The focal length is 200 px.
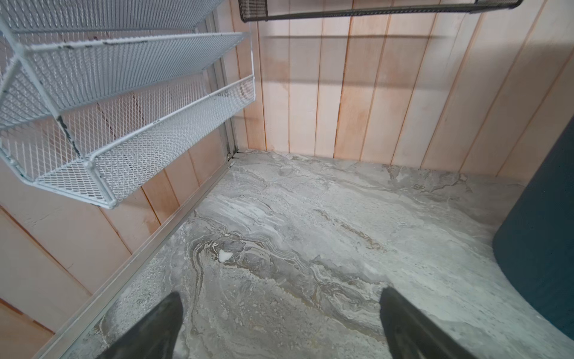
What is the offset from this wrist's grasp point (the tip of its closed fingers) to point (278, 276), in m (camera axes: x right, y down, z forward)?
(-0.003, 0.061, 0.169)

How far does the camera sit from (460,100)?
1.283ft

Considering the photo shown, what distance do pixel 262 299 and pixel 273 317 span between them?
2.3 centimetres

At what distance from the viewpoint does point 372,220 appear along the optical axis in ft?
1.087

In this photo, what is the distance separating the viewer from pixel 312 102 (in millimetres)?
471

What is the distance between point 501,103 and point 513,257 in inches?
11.53

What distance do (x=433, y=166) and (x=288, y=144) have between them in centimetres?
34.9

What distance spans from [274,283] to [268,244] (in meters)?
0.058

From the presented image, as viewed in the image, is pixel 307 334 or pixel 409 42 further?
pixel 409 42

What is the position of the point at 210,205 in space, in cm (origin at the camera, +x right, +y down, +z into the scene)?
(-13.2, 3.4, 37.7)

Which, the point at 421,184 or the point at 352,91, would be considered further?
the point at 352,91

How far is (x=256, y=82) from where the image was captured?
484 mm

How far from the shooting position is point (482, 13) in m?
0.327

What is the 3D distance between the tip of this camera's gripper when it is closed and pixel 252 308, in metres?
0.167

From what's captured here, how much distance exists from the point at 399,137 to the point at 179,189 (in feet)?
1.650

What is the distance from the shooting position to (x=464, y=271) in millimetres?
258

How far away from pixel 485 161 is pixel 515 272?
11.35 inches

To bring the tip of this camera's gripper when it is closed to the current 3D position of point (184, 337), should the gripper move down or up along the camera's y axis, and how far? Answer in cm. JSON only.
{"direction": "down", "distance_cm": 10.2}

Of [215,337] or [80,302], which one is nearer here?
[215,337]

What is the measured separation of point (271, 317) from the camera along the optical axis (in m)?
0.227

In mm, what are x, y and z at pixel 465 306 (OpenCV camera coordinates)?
(209, 127, 227)

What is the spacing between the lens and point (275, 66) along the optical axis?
455mm

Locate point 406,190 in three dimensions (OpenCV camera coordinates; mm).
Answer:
(240, 8, 384)

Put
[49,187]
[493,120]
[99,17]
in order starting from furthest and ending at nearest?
1. [493,120]
2. [99,17]
3. [49,187]

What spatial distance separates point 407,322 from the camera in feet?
0.243

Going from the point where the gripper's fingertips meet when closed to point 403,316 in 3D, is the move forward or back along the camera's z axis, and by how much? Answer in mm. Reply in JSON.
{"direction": "back", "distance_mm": 18}

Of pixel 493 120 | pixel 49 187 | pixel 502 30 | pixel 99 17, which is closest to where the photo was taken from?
pixel 49 187
